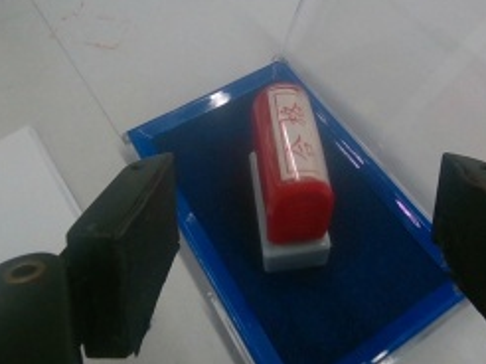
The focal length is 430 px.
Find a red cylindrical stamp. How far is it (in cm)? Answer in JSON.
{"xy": [287, 141], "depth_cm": 13.3}
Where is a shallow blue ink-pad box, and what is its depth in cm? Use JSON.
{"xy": [323, 319], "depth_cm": 14.8}
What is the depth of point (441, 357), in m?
0.15
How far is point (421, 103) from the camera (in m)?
0.20
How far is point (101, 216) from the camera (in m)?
0.07
